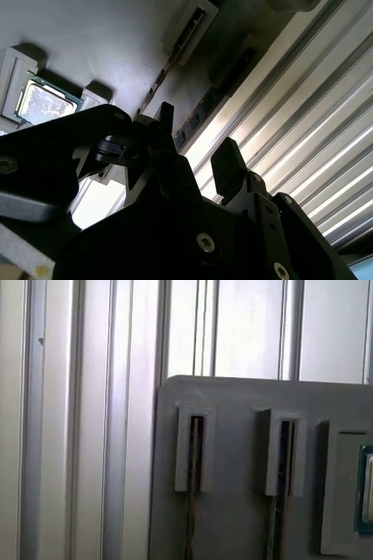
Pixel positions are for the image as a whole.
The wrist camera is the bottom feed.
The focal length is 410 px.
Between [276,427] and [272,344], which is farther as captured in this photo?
[272,344]

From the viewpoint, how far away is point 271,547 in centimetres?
16.9

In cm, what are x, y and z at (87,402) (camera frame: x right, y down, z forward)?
(-4.5, -0.8, 18.3)

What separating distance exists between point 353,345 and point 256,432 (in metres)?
0.06

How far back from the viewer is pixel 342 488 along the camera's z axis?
0.566ft

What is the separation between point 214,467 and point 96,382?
0.07m

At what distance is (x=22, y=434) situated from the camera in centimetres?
18.0

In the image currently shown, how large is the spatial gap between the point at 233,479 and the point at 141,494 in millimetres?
42

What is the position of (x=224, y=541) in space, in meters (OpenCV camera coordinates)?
(0.017, 0.055, 0.178)

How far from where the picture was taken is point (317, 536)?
0.18m

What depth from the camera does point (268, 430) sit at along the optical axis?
16.6 centimetres

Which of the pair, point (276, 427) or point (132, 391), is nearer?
point (276, 427)

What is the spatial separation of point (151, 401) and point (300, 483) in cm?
7.3

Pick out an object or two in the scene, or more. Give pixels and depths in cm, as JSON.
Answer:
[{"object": "ram", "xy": [188, 521], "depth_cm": 17.5}]

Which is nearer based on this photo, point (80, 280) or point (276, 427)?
point (276, 427)

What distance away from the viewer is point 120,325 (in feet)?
0.61

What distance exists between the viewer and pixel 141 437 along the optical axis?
18.3 cm

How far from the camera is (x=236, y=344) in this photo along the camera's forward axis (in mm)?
188
